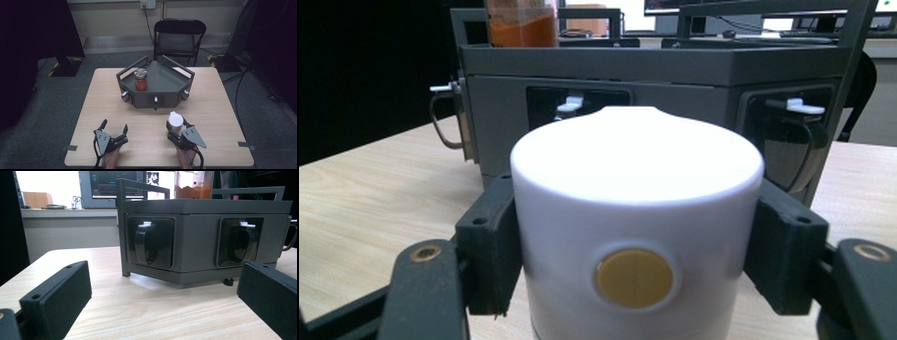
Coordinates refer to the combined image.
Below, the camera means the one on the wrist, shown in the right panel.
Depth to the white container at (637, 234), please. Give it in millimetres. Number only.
60
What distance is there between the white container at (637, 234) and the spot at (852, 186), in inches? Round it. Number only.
18
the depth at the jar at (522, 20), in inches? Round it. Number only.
11
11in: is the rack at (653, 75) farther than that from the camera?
no
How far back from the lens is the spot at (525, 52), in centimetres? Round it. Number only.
24
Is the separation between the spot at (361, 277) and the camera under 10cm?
no
